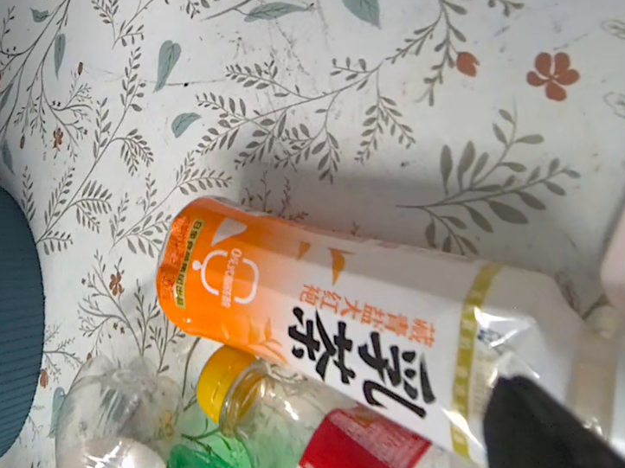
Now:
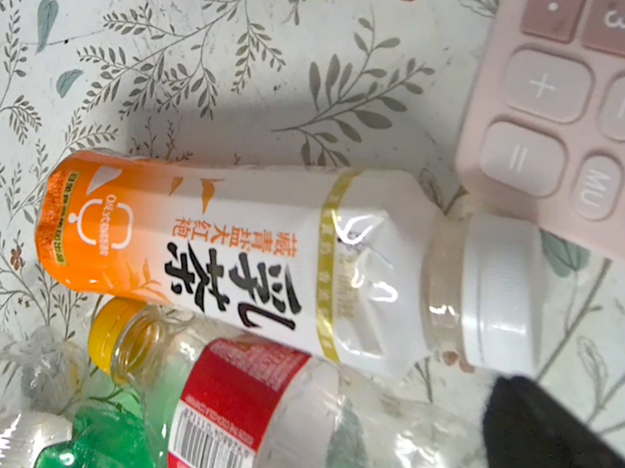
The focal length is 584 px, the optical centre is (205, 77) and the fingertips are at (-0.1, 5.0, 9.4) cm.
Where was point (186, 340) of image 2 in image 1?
[297, 402]
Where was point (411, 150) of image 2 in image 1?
[547, 250]
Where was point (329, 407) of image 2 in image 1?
out of view
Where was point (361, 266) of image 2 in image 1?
[501, 368]
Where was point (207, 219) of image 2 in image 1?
[337, 291]
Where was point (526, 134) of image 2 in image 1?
out of view
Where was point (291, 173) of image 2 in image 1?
[425, 257]
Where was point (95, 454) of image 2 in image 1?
out of view
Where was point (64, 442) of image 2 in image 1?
out of view
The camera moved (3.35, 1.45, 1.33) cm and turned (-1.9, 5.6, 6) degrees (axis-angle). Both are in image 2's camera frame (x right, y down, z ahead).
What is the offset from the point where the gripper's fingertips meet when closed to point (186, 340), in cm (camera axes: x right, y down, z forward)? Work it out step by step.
Match in image 1: (297, 402)
Lens distortion: small
Without the rotation = (297, 402) rotated by (1.9, -5.6, -6) degrees = (270, 365)
Shift in x = 270 − 186 = 84 px
Pixels from centre = 270 − 205 = 65 px
Depth = (focal length × move right − pixels from centre × move ahead) / shift = (584 × 3.35 − 65 × 1.33) / 84 = (1956.4 − 86.45) / 84 = 1869.95 / 84 = 22.3 cm
Right of the camera ≈ -0.7 cm
Down from the camera ≈ 9.4 cm
From the fingertips = (right, down, depth) − fingertips = (-0.7, 9.4, 22.3) − (-0.1, 5.0, 9.4) = (-0.6, 4.4, 12.9) cm
Between the fingers? no
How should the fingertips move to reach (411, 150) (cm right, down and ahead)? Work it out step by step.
Match in image 1: (547, 250)
Lens distortion: small
Without the rotation = (547, 250) rotated by (1.9, -5.6, -6) degrees = (486, 189)
Shift in x = 486 − 411 = 75 px
Pixels from centre = 486 − 205 = 281 px
Depth = (focal length × move right − pixels from centre × move ahead) / shift = (584 × 3.35 − 281 × 1.33) / 75 = (1956.4 − 373.73) / 75 = 1582.67 / 75 = 21.1 cm
Right of the camera ≈ 7.5 cm
Down from the camera ≈ 2.5 cm
From the fingertips = (right, down, depth) − fingertips = (7.5, 2.5, 21.1) − (-0.1, 5.0, 9.4) = (7.6, -2.5, 11.7) cm
Between the fingers? no
